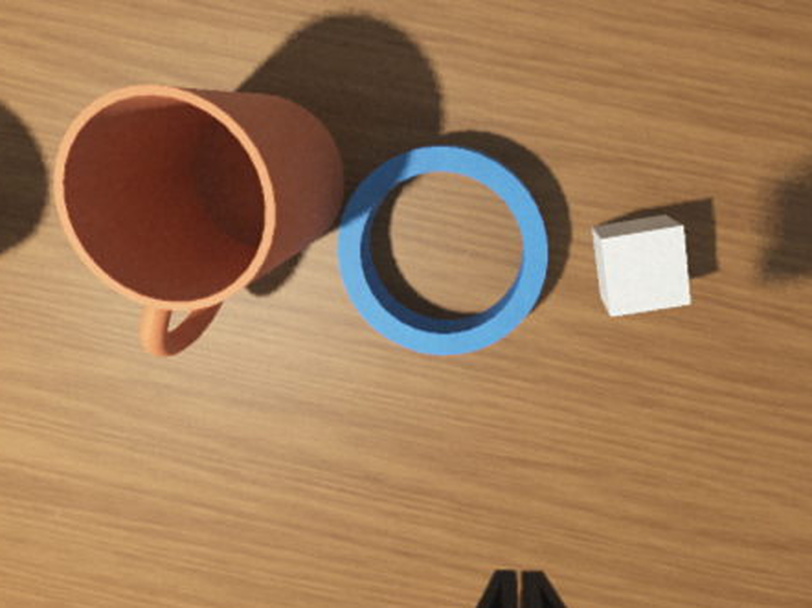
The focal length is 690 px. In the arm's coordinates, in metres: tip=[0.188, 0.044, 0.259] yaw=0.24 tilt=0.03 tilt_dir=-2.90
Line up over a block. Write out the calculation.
Block: pixel (642, 265)
Going straight down, the gripper lands at: (513, 342)
Offset right in the image ≈ 0.054 m
Offset up in the image ≈ 0.050 m
Image right, in the arm's axes = (cos(yaw), sin(yaw)) = (cos(0.24), sin(0.24)) = (0.971, 0.238)
Image up, in the arm's axes = (-sin(yaw), cos(yaw)) = (-0.238, 0.971)
Move = offset right × image right + offset up × image up = 0.054 × (0.971, 0.238) + 0.050 × (-0.238, 0.971) = (0.041, 0.061) m
Goal = tip + move = (0.188, 0.044) + (0.041, 0.061) = (0.229, 0.105) m
Length of the move = √(0.041² + 0.061²) = 0.073 m
Lined up before the move (within 0.02 m)? 0.073 ≥ 0.02, so no
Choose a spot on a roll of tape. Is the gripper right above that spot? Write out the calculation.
Roll of tape: pixel (408, 320)
Going straight down, the gripper lands at: (513, 342)
Offset right in the image ≈ -0.051 m
Offset up in the image ≈ 0.015 m
Image right, in the arm's axes = (cos(yaw), sin(yaw)) = (cos(0.24), sin(0.24)) = (0.971, 0.238)
Image up, in the arm's axes = (-sin(yaw), cos(yaw)) = (-0.238, 0.971)
Move = offset right × image right + offset up × image up = -0.051 × (0.971, 0.238) + 0.015 × (-0.238, 0.971) = (-0.053, 0.002) m
Goal = tip + move = (0.188, 0.044) + (-0.053, 0.002) = (0.135, 0.046) m
Length of the move = √((-0.053)² + 0.002²) = 0.053 m
Lined up (within 0.02 m)? 0.053 ≥ 0.02, so no
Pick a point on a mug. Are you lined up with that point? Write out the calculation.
Mug: pixel (193, 197)
Going straight down, the gripper lands at: (513, 342)
Offset right in the image ≈ -0.156 m
Offset up in the image ≈ 0.071 m
Image right, in the arm's axes = (cos(yaw), sin(yaw)) = (cos(0.24), sin(0.24)) = (0.971, 0.238)
Image up, in the arm's axes = (-sin(yaw), cos(yaw)) = (-0.238, 0.971)
Move = offset right × image right + offset up × image up = -0.156 × (0.971, 0.238) + 0.071 × (-0.238, 0.971) = (-0.168, 0.032) m
Goal = tip + move = (0.188, 0.044) + (-0.168, 0.032) = (0.020, 0.076) m
Length of the move = √((-0.168)² + 0.032²) = 0.171 m
Lined up (within 0.02 m)? 0.171 ≥ 0.02, so no
